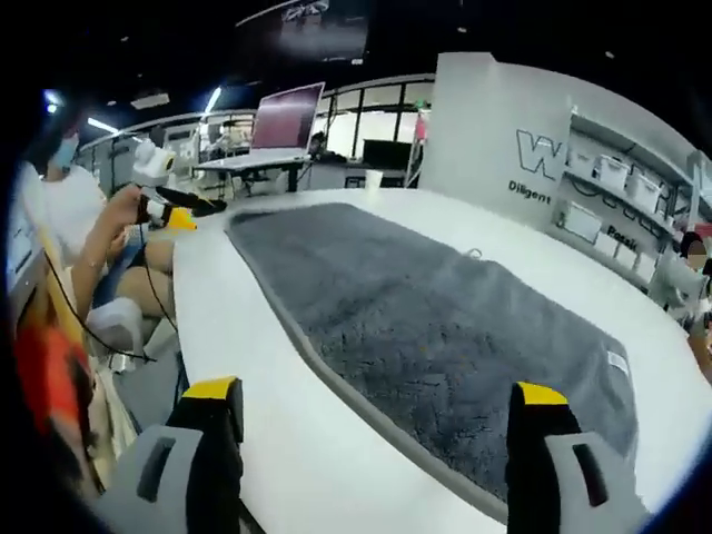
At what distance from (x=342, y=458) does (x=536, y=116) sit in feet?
10.026

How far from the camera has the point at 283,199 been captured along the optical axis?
0.665 m

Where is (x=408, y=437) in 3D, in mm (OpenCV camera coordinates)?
(26, 102, 123)

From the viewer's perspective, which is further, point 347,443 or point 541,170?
point 541,170

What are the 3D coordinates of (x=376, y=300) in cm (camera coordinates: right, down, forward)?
(0.9, 2.5, 24.8)

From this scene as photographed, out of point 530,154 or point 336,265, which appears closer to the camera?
point 336,265

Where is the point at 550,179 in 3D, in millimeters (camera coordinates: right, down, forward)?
(1959, -1055, 1814)

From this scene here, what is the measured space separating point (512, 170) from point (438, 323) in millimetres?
2741

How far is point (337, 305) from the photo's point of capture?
0.767 feet

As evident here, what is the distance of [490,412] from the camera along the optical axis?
0.450ft

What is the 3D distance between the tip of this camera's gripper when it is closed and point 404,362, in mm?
55

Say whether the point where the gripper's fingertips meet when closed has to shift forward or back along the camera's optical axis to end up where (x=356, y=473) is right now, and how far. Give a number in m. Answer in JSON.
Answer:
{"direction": "back", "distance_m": 0.025}

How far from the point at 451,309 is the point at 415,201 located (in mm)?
705

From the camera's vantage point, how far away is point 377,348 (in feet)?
0.620

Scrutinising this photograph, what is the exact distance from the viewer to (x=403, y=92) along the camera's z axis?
10.283 feet

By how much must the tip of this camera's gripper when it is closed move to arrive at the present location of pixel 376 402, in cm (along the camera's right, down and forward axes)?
(-0.6, 3.0, 1.8)

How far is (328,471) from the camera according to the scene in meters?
0.102

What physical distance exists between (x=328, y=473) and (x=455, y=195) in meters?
3.025

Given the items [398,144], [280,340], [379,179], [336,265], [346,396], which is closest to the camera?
[346,396]

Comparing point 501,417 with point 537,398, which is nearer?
point 537,398

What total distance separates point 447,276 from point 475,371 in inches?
6.49

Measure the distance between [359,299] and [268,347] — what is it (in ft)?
0.348

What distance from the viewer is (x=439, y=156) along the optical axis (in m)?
2.599

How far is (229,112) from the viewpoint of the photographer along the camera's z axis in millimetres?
4124

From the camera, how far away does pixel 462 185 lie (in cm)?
257.0

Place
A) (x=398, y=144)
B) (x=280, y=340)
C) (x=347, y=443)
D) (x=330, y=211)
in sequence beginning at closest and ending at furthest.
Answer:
1. (x=347, y=443)
2. (x=280, y=340)
3. (x=330, y=211)
4. (x=398, y=144)

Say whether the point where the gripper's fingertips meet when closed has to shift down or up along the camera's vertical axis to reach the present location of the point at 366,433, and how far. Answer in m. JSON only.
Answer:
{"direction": "down", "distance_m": 0.046}
